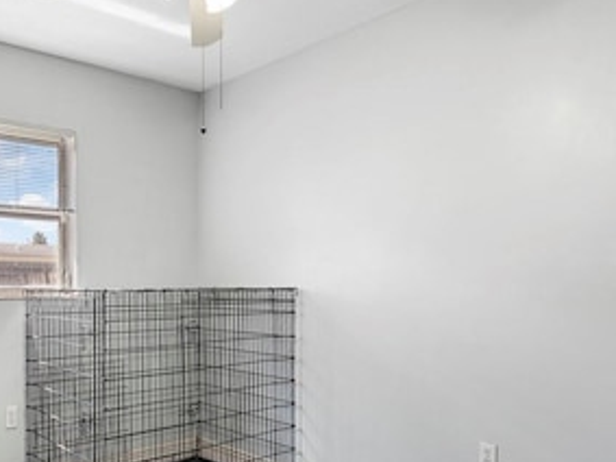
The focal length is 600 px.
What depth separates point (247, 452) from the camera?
3.68m

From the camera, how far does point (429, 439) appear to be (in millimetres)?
2976

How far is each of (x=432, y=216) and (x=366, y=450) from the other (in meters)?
1.22

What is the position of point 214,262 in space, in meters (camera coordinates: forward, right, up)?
(4.07, -0.65, -0.22)

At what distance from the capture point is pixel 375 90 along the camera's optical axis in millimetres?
3347

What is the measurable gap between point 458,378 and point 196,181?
2.17 metres

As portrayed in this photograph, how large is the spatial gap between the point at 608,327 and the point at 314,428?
1534 millimetres

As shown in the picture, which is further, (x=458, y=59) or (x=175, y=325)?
(x=175, y=325)

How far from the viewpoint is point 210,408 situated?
12.9 ft

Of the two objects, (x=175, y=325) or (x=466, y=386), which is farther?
(x=175, y=325)

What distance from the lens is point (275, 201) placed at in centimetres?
376

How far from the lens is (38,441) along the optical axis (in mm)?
3054

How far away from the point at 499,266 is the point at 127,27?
2.12 metres

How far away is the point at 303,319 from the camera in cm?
355

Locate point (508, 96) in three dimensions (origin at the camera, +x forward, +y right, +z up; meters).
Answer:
(2.91, 0.79, 0.54)

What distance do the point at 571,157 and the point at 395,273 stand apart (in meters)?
0.89

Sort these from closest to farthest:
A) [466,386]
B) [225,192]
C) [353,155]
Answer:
[466,386], [353,155], [225,192]

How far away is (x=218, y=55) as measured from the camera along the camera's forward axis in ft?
12.1

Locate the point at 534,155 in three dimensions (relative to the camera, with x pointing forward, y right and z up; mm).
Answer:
(2816, 876, 284)

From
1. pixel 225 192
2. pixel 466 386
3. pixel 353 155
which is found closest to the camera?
pixel 466 386

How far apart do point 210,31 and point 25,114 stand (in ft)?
4.95

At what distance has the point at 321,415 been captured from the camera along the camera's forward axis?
339 centimetres

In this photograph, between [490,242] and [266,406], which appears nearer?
[490,242]
